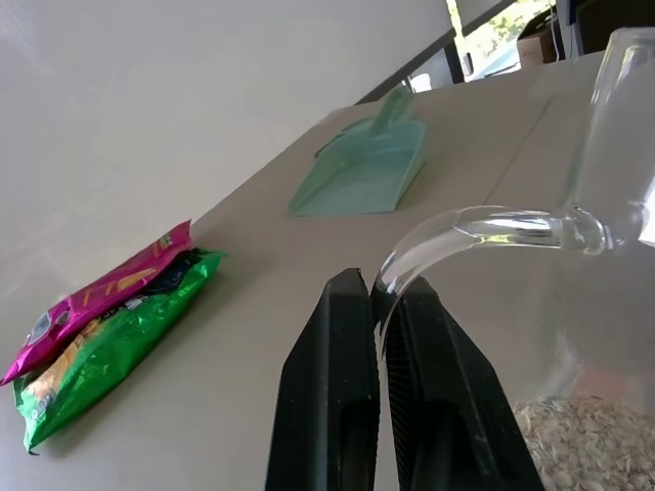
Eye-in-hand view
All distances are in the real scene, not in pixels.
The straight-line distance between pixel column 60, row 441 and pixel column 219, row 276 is 7 inches.
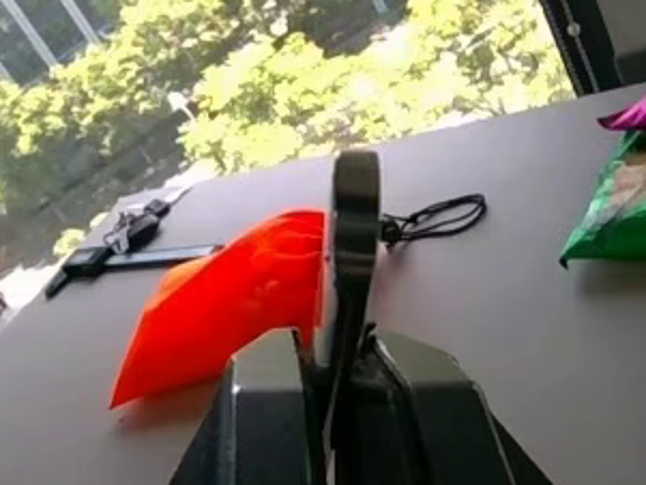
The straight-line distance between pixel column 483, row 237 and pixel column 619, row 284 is 4 inches.
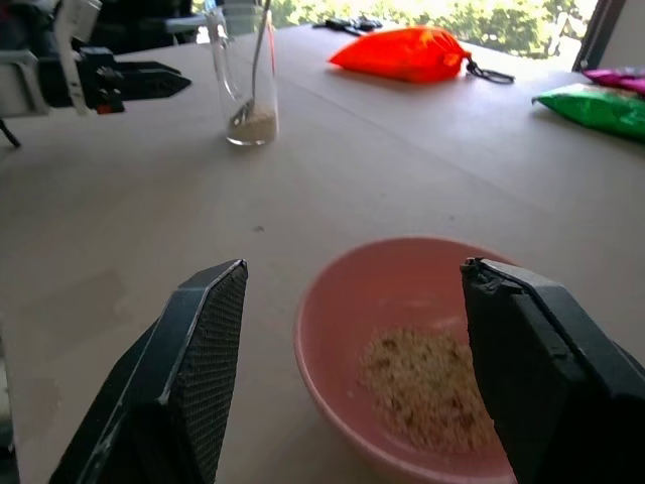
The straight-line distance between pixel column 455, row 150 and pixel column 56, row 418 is 16 inches.
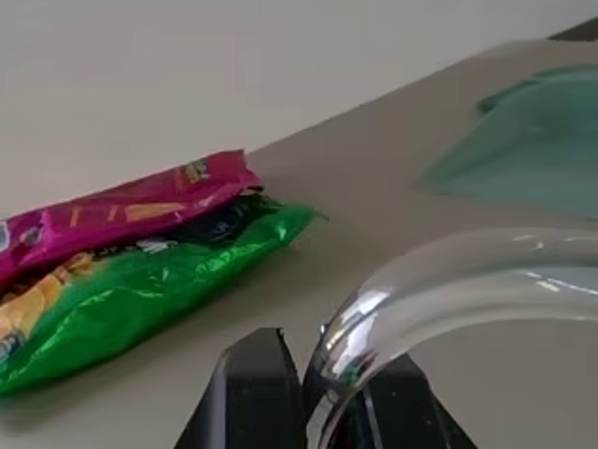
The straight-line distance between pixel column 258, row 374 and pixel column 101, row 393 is 11 inches.
